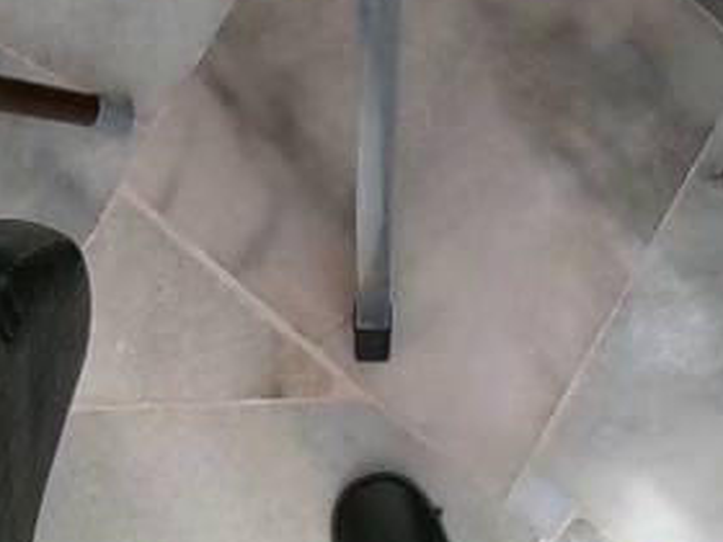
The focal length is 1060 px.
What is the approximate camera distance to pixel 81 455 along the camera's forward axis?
65.0cm

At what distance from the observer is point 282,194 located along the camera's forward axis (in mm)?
658

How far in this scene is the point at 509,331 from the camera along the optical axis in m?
0.66

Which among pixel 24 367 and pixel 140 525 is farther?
pixel 140 525

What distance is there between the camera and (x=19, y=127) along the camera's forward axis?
2.156 feet

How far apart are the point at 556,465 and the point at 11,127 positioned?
0.40 m

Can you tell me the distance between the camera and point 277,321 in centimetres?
65.5

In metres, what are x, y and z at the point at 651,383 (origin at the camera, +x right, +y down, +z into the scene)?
(0.181, 0.069, 0.659)

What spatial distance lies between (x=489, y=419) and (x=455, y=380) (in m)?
0.03

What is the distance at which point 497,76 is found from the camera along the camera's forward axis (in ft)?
2.18

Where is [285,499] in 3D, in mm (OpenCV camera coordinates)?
(-47, 140, 652)

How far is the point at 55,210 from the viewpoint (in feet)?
2.15

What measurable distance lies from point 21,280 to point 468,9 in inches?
24.10

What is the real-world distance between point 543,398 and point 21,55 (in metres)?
0.40

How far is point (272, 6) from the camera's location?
66.2cm

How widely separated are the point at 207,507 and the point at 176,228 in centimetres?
17.3

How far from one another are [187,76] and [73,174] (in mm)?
95

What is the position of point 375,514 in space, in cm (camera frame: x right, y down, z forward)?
(0.8, 14.4, 63.1)

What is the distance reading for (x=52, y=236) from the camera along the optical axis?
0.10 metres

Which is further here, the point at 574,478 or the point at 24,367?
the point at 574,478

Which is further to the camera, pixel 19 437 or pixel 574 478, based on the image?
pixel 574 478
